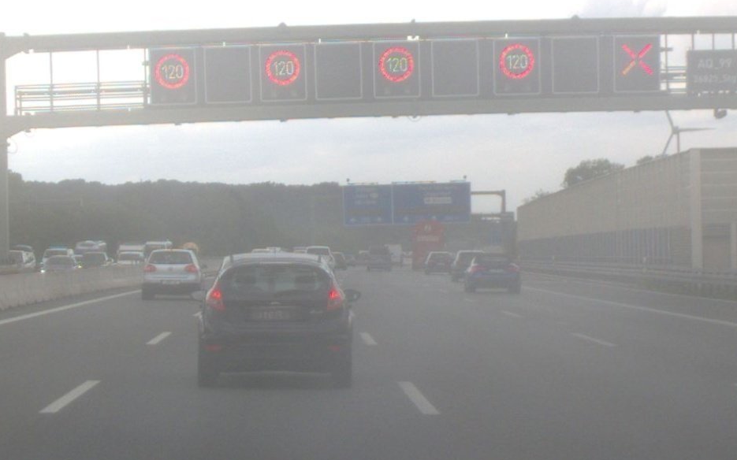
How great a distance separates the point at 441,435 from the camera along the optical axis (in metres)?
22.4

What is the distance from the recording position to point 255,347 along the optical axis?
2706cm

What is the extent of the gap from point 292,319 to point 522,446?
681cm

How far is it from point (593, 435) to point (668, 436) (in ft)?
2.01

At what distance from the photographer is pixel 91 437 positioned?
21344 millimetres

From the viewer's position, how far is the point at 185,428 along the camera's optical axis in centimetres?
2254

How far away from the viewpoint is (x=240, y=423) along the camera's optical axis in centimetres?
2349

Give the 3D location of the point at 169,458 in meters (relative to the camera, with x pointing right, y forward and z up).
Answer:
(-1.43, 19.43, -1.64)

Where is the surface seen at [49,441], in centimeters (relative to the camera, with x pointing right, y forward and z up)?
(-250, 2110, -165)

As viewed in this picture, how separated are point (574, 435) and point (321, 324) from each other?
5.63m

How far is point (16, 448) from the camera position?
20.1 metres

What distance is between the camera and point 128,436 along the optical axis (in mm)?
21450

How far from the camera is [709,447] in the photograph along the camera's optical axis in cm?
2080

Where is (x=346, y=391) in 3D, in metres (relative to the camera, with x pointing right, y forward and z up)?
(-0.23, 27.94, -1.66)

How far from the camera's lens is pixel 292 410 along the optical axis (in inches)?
992
